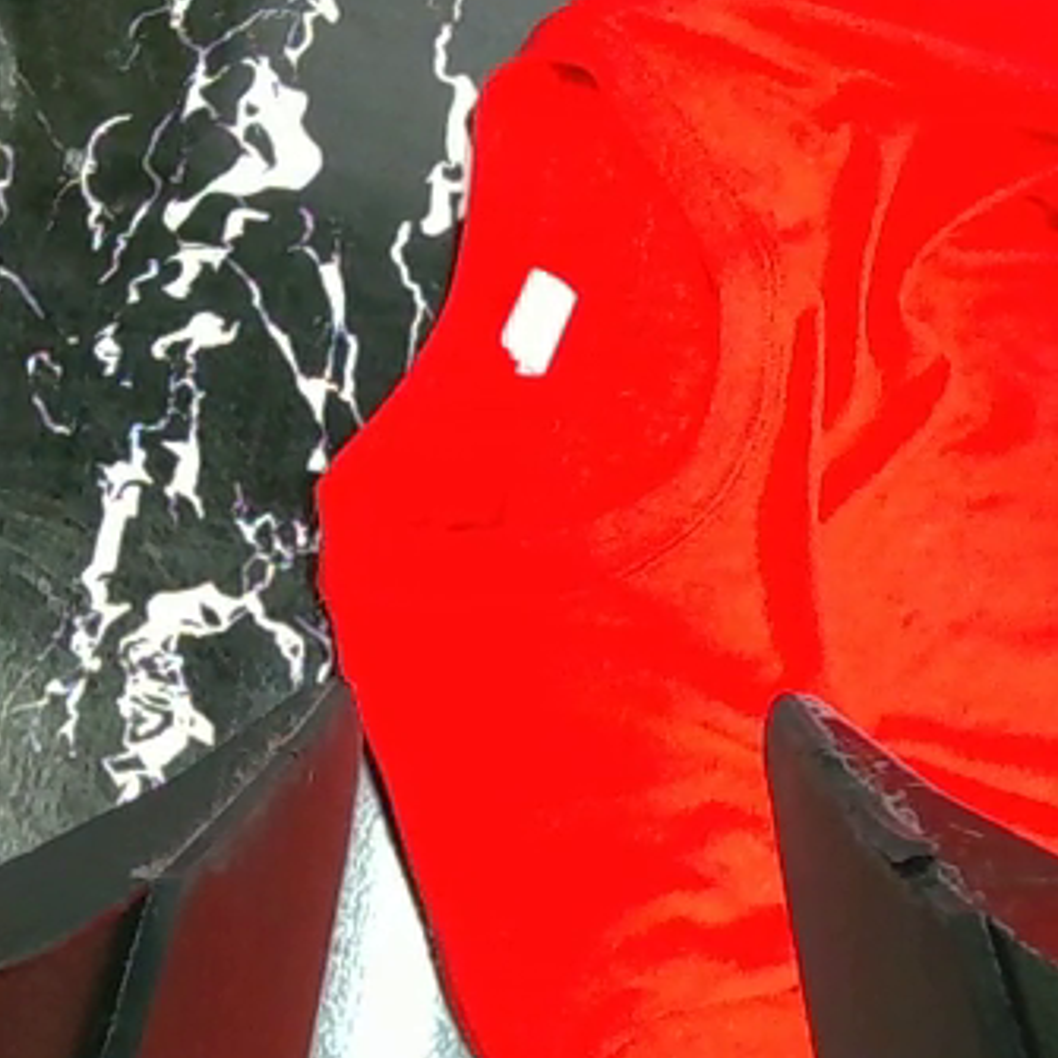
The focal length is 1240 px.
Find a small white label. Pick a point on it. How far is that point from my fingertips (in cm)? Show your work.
Where the fingertips would meet: pixel (560, 721), depth ≈ 14.9 cm
Small white label: pixel (541, 314), depth ≈ 37.1 cm
Ahead = object depth - fingertip depth = 37.1 - 14.9 = 22.2 cm
Right of the fingertips ≈ -0.9 cm
Down from the fingertips ≈ -9.4 cm
Total distance = sqrt(ahead^2 + right^2 + down^2) = sqrt(22.2^2 + (-0.9)^2 + (-9.4)^2) = 24.1 cm
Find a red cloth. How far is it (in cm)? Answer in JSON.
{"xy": [1009, 408], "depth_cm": 42.3}
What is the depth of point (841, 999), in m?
0.11
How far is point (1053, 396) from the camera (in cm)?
43.0
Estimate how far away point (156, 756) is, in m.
0.33
